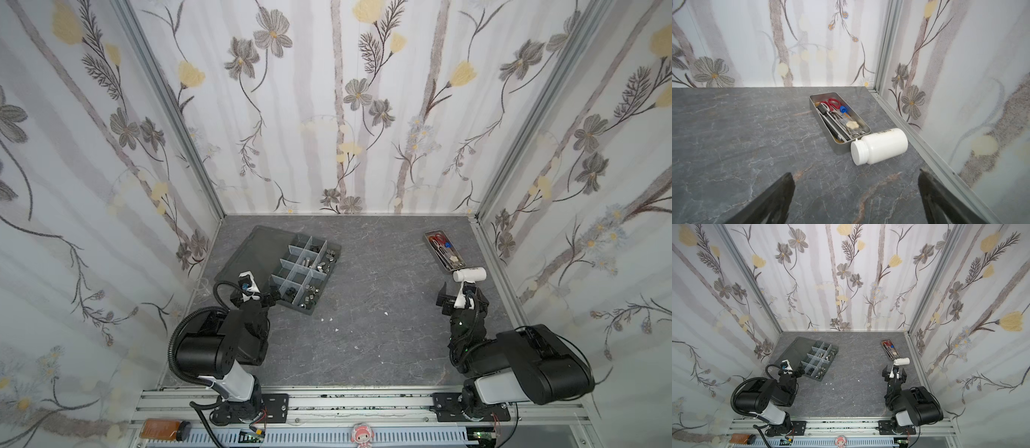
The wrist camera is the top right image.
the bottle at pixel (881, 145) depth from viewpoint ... 226 millimeters
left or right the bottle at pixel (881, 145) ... right
